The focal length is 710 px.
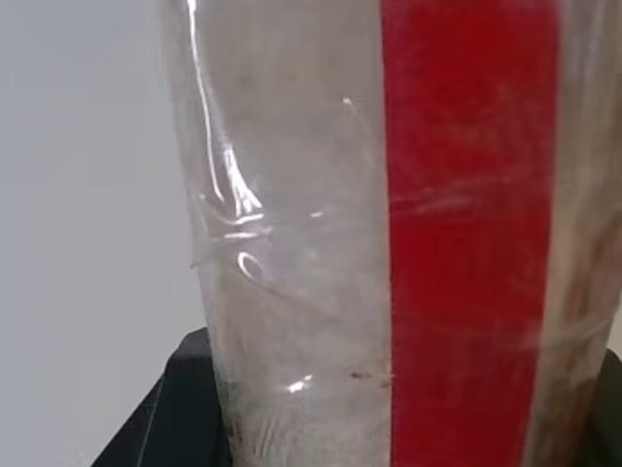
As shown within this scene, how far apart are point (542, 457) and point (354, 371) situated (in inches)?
0.79

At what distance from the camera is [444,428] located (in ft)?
0.207

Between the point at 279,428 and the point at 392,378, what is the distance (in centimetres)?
1.3

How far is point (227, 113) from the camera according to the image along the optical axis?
0.212ft

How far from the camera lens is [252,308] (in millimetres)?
66

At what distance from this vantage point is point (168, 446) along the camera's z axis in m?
0.065

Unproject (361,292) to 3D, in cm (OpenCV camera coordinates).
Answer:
(0.4, 0.5, 6.2)

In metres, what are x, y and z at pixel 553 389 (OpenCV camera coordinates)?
(0.022, 0.014, 0.064)

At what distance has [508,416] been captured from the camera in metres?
0.063

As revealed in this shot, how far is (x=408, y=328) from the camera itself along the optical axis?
0.201ft

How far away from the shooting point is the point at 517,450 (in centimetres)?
6.5

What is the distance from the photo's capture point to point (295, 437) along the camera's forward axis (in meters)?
0.067

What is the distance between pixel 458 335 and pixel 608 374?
2.0 cm
